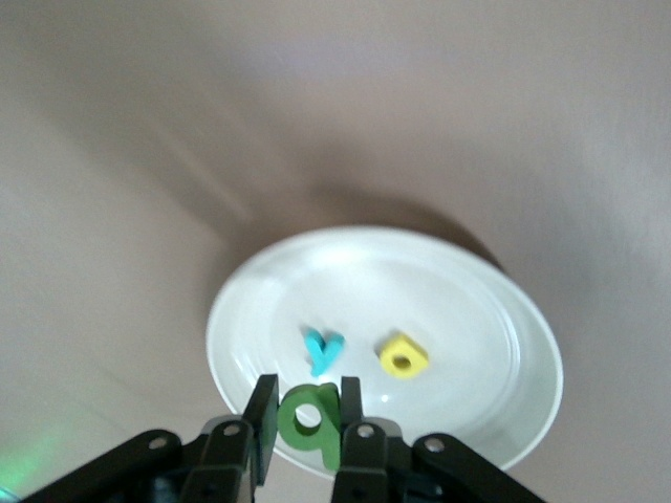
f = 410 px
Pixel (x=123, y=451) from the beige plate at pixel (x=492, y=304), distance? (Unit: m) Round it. ~0.17 metres
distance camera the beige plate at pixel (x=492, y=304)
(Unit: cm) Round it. ~21 centimetres
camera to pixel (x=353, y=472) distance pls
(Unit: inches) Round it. ~4 inches
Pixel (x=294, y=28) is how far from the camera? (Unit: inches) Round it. ~7 inches
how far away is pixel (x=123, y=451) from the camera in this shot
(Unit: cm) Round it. ~11 centimetres
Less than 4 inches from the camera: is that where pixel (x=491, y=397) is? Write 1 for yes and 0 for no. 0
